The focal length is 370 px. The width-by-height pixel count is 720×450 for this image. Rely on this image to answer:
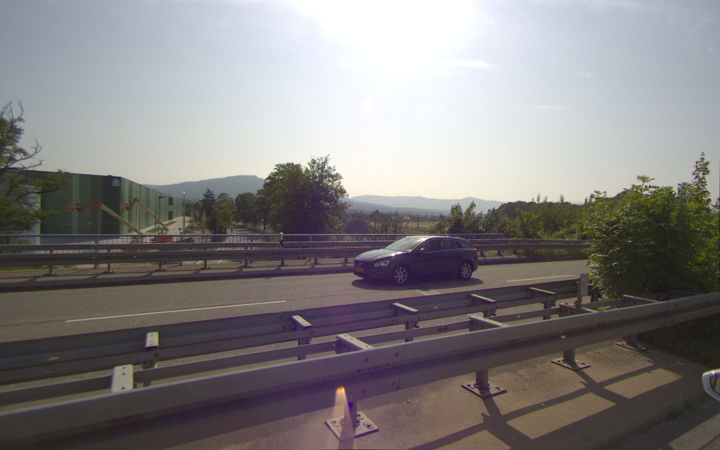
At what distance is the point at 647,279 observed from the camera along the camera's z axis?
17.9ft

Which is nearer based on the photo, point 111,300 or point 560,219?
point 111,300

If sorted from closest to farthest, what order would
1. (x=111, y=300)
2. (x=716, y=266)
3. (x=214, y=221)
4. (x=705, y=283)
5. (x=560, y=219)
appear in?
(x=716, y=266)
(x=705, y=283)
(x=111, y=300)
(x=560, y=219)
(x=214, y=221)

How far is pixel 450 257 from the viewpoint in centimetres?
1220

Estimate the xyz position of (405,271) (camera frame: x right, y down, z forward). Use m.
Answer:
(1.41, 1.39, 12.28)

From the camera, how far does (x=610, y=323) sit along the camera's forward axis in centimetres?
373

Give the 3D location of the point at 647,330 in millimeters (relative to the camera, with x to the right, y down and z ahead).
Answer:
(3721, 1297, 4829)

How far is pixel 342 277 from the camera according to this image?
12101mm

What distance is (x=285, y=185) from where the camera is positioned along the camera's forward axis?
155 ft

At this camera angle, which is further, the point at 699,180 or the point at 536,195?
the point at 536,195

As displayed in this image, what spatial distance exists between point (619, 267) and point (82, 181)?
9369cm

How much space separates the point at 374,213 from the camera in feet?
80.1

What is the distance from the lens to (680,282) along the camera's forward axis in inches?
209

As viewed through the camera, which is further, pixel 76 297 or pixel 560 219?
pixel 560 219

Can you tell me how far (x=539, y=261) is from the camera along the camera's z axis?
18.1 m

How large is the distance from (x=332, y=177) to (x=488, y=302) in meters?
43.7

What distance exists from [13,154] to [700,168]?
75.2 ft

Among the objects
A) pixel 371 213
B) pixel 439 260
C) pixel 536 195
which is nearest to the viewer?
pixel 439 260

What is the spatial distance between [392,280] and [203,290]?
5431mm

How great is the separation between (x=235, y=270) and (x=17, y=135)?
12.2m

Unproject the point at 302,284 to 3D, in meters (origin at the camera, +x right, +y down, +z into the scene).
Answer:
(-1.70, 1.54, 10.46)

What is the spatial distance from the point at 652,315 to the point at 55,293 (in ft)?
38.1

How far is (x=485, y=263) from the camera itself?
520 inches
